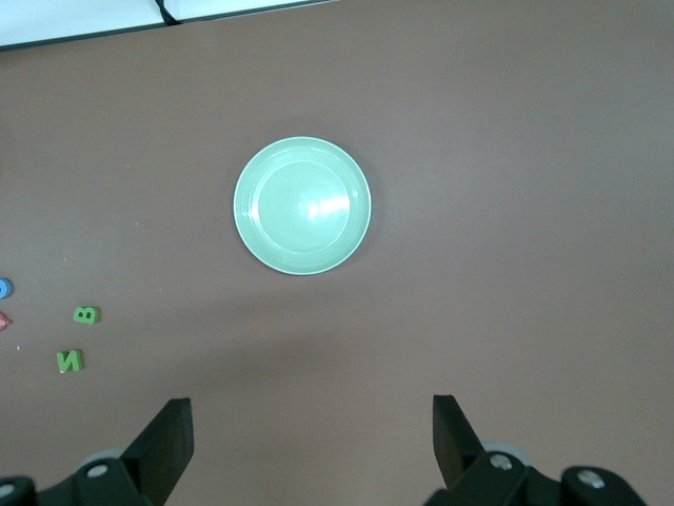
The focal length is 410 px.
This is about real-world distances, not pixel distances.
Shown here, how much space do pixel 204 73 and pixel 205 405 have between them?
0.499 m

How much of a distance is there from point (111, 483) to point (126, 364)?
0.596 m

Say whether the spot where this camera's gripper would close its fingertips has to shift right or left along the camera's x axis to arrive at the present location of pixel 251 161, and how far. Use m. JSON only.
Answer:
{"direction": "left", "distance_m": 0.116}

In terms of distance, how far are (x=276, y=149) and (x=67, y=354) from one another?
44.4 cm

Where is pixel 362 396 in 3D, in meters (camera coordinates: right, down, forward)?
(0.035, 0.217, 0.621)

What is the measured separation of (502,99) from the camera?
0.603 m

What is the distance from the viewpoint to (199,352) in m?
0.618

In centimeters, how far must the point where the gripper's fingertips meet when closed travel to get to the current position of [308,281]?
45.2

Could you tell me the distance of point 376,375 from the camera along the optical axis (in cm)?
61.9

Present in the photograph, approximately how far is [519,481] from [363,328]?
523 millimetres

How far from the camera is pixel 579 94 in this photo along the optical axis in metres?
0.602

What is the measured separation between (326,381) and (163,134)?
444 mm

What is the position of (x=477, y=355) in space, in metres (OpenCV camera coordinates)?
(0.210, 0.154, 0.619)

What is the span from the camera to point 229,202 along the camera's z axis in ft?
1.996

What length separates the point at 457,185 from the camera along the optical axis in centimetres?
60.8

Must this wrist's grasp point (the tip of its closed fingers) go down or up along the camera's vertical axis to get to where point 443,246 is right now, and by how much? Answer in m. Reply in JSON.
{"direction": "up", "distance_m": 0.073}

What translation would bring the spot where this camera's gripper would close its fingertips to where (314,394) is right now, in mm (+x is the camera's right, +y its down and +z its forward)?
(-28, 154, 457)

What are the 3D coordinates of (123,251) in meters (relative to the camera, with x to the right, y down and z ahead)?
(-0.325, -0.005, 0.611)

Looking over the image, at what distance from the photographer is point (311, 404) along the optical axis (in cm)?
62.1

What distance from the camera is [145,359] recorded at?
61.8 cm

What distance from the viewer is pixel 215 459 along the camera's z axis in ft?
2.047

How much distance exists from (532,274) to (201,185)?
515mm
